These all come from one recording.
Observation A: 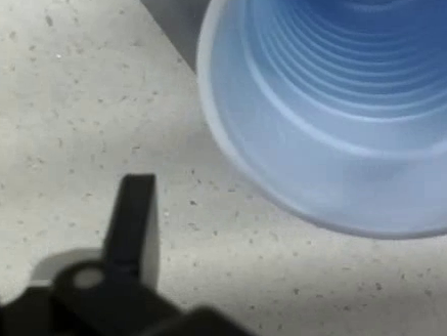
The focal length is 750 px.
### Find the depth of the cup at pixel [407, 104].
9.2 in.

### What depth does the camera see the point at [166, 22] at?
11.1 in.

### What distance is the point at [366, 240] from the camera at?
14.0 in.

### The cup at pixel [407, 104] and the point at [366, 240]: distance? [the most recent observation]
5.3 in.

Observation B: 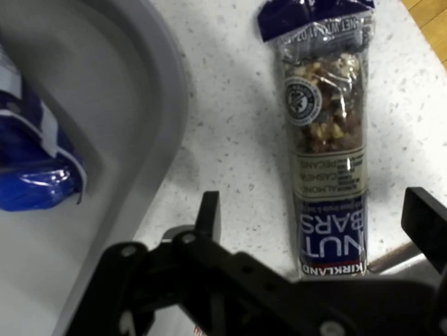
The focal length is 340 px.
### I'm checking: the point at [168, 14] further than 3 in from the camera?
Yes.

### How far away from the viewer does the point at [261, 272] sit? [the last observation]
3.5 in.

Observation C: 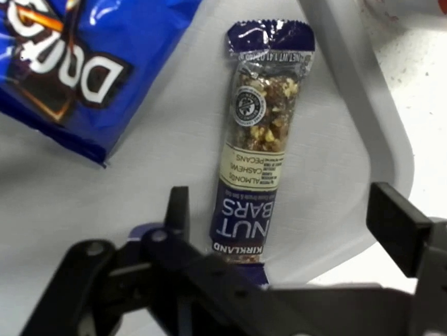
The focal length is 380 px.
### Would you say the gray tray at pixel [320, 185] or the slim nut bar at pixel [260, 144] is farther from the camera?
The gray tray.

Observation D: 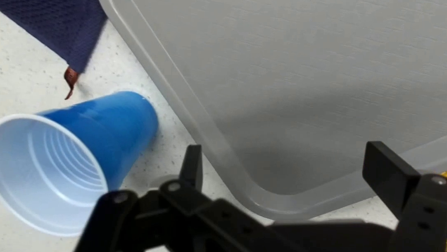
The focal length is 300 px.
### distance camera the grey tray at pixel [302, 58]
9.7 in.

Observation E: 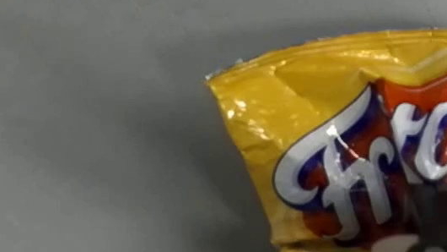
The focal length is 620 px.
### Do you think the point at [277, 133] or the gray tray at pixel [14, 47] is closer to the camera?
The point at [277, 133].

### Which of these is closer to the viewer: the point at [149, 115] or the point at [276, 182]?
The point at [276, 182].

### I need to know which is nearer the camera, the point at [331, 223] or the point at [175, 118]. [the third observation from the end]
The point at [175, 118].

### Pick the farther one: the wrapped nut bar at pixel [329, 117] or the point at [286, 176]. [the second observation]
The point at [286, 176].

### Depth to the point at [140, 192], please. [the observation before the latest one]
13.5 in.

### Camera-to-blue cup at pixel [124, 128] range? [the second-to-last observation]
9.2 in.

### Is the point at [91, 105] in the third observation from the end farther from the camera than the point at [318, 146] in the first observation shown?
No.

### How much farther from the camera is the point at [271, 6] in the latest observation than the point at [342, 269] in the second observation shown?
1.8 in.

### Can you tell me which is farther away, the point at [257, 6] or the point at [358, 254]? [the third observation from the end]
The point at [358, 254].

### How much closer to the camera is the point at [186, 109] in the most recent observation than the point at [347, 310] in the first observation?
5.9 in.

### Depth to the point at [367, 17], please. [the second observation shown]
5.1 in.

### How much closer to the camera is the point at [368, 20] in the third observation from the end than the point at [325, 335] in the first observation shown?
7.3 in.

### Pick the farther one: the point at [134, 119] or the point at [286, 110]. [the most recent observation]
The point at [134, 119].

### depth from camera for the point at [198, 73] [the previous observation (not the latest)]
10.6 in.

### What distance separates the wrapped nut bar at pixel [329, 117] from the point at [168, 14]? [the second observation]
3.2 in.

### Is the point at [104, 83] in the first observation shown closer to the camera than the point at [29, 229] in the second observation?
No.

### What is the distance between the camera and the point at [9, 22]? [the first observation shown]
12.2 in.

